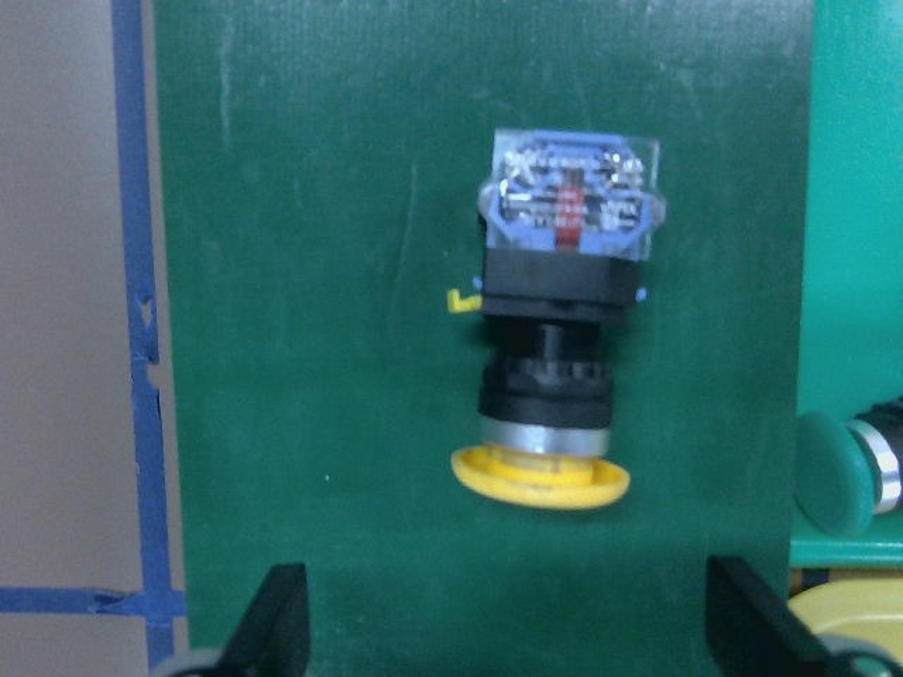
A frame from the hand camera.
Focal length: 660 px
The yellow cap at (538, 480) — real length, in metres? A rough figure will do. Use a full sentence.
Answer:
The span of the yellow cap at (538, 480) along its longest direction is 0.04 metres.
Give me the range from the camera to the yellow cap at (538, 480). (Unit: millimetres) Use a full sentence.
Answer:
The yellow cap at (538, 480) lies at roughly 135 millimetres from the camera.
